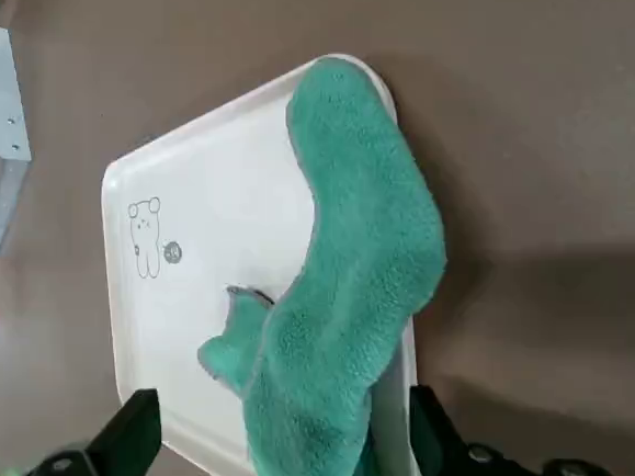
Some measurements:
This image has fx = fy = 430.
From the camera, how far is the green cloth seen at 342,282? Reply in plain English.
The green cloth seen at 342,282 lies at roughly 6.2 inches from the camera.
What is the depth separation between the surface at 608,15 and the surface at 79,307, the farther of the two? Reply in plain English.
The range offset of the surface at 79,307 beyond the surface at 608,15 is 14.1 inches.
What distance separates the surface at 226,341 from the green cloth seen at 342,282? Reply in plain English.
As the crow flies, the surface at 226,341 to the green cloth seen at 342,282 is 4.2 inches.
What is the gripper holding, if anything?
Nothing clearly held
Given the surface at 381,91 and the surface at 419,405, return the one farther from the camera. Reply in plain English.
Checking the surface at 381,91 against the surface at 419,405, the farther from the camera turns out to be the surface at 381,91.
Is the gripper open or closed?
Open
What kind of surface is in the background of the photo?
It is a plain, smooth brown surface.
